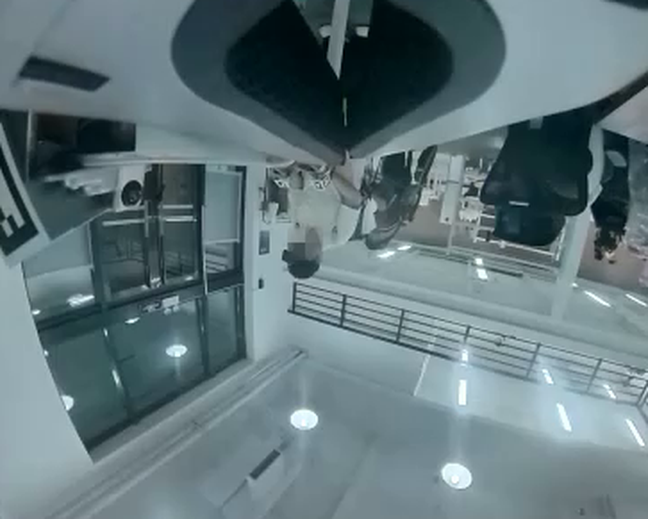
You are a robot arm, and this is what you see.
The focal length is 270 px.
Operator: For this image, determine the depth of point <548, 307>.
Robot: approx. 3.6 meters
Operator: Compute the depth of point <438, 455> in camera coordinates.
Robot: approx. 4.2 meters
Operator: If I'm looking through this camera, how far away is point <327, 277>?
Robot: approx. 5.5 meters
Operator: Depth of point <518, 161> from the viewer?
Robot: approx. 1.0 meters
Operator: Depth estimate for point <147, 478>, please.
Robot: approx. 3.0 meters
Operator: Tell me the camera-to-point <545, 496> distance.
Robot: approx. 2.9 meters
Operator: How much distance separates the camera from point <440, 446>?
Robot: approx. 4.3 meters
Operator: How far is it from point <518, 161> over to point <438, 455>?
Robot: approx. 5.5 meters
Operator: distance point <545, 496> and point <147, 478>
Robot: approx. 7.0 meters
